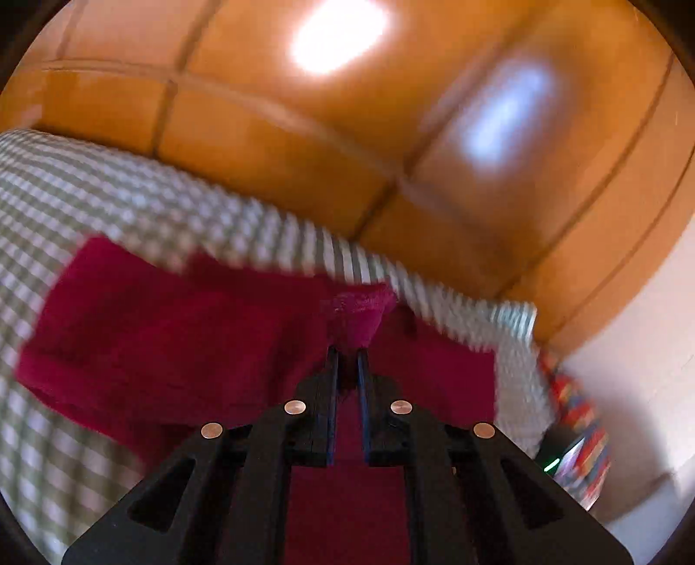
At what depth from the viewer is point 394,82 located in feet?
0.91

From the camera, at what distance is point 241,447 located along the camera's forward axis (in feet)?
0.21

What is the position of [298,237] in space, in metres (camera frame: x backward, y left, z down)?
(-0.339, 0.059, -0.061)

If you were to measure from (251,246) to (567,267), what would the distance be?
710 millimetres

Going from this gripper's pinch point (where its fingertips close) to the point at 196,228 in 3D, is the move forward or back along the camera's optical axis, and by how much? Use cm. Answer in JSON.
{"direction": "forward", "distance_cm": 12.8}

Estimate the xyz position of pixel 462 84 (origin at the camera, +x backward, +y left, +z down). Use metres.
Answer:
(-0.268, -0.166, -0.279)

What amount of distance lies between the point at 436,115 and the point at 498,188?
0.17 meters

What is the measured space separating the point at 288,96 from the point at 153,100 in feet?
0.77

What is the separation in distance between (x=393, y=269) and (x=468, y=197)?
0.18 m

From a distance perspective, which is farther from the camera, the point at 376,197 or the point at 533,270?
the point at 533,270

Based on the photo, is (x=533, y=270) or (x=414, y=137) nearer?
(x=414, y=137)

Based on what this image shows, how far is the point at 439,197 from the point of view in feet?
1.30

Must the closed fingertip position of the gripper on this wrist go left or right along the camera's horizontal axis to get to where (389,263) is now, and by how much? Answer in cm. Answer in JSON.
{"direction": "right", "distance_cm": 7.3}

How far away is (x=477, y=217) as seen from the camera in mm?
420

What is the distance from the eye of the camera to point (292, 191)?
0.38 m

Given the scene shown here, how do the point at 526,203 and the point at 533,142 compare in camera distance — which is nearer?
the point at 533,142

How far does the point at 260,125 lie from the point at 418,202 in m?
0.27

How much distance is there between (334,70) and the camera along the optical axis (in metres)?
0.26

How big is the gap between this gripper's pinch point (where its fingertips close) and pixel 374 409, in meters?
0.05

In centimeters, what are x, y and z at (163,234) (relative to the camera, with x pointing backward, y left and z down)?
(-22.8, 18.8, -5.2)

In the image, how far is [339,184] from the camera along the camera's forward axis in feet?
1.25

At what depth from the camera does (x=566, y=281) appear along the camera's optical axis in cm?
53.4

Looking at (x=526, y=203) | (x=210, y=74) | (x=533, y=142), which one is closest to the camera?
(x=210, y=74)

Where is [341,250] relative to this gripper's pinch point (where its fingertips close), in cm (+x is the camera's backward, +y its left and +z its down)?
(-23.4, 0.3, -8.1)

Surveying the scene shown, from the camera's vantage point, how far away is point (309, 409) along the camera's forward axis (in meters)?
0.08

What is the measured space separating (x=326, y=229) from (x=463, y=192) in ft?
0.77

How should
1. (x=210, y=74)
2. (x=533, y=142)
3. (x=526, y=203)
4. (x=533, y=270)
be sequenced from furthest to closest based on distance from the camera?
(x=533, y=270) → (x=526, y=203) → (x=533, y=142) → (x=210, y=74)
